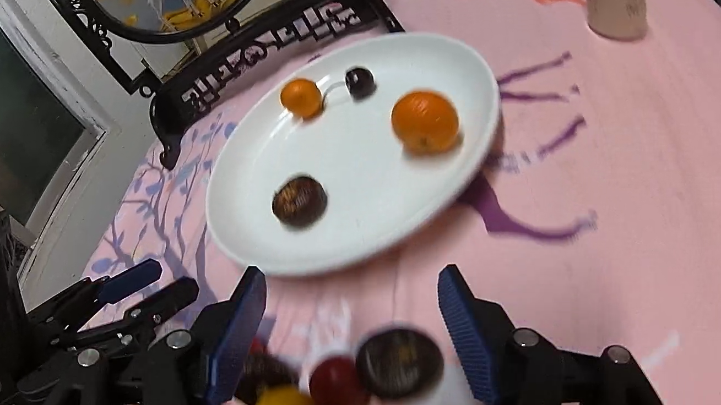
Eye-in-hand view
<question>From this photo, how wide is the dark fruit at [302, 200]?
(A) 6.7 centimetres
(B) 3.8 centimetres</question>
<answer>(B)</answer>
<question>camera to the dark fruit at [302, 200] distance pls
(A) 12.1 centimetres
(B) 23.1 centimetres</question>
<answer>(B)</answer>
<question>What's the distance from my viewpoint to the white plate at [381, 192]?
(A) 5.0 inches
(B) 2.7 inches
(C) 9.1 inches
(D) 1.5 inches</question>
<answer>(C)</answer>
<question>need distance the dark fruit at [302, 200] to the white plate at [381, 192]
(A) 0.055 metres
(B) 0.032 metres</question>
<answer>(A)</answer>
